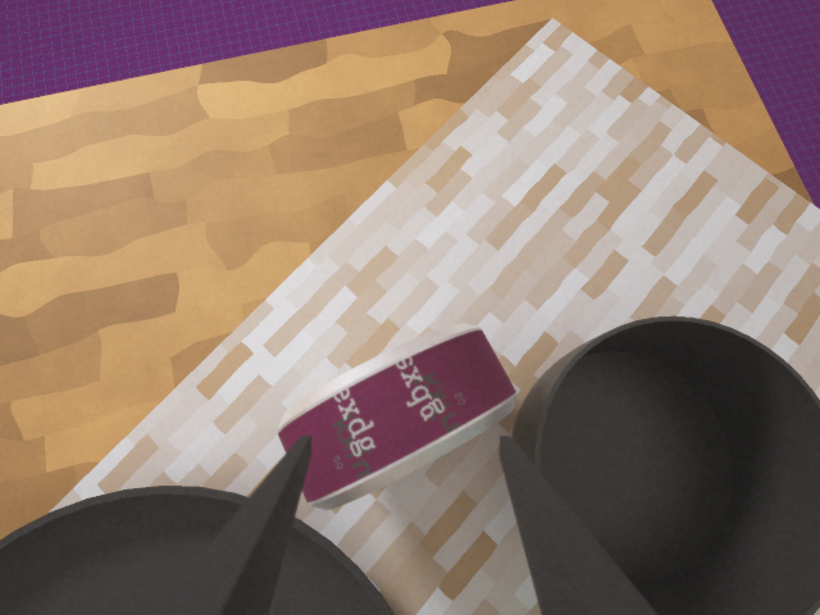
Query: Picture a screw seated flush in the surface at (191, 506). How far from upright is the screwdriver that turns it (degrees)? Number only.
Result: 31
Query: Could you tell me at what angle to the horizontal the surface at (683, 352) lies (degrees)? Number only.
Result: 85
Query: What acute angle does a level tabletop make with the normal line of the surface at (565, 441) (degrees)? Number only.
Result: 90
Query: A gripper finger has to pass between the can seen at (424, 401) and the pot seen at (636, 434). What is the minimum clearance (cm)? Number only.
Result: 0.8
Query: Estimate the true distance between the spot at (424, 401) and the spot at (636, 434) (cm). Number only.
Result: 13.0
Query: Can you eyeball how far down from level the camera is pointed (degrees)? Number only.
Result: 76
